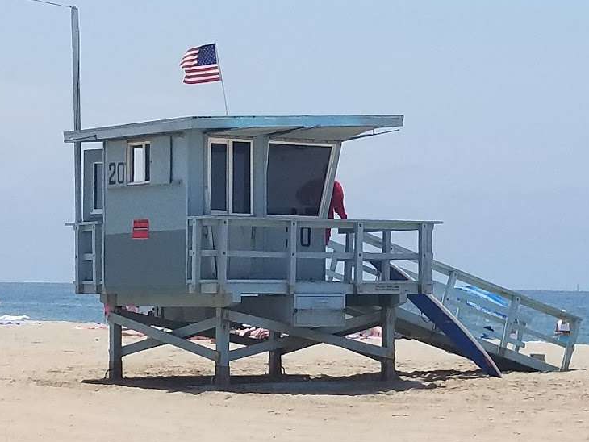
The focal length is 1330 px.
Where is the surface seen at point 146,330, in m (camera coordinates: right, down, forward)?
(-2.26, 1.67, 20.32)

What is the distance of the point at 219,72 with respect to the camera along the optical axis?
66.7 feet

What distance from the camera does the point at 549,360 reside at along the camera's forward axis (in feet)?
88.8

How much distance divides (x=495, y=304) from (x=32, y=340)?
12163 millimetres

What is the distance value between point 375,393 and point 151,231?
12.9 feet

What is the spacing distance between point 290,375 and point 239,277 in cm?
373

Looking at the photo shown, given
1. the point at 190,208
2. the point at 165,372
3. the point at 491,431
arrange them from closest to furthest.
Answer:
the point at 491,431, the point at 190,208, the point at 165,372

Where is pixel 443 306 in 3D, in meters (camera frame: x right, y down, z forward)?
(2.35, 1.34, 21.09)

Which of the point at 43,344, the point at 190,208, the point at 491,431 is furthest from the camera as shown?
the point at 43,344

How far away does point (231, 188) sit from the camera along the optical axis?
19.1m

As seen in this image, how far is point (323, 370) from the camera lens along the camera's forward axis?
932 inches

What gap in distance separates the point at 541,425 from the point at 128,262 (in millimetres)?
7419

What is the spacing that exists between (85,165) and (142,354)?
282 inches

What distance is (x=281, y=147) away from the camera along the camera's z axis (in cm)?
1957

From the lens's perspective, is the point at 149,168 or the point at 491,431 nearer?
the point at 491,431

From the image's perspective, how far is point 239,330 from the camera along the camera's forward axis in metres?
28.4

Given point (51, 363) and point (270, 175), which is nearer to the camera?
point (270, 175)

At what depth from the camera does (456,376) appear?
70.7 feet

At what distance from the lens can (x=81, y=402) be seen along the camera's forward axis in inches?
651

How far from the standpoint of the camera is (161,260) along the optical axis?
18.9 metres

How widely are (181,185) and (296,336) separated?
9.58ft

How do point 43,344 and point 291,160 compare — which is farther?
point 43,344

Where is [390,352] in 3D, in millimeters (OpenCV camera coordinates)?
(1452, 2004, 20285)
